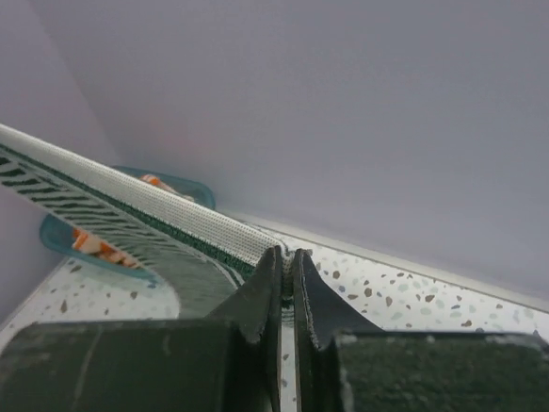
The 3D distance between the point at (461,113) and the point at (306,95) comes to 22.4 cm.
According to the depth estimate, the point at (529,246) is 57.8 cm from the camera.
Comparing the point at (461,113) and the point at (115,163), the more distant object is the point at (115,163).
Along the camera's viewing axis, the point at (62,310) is 77.0 cm out.
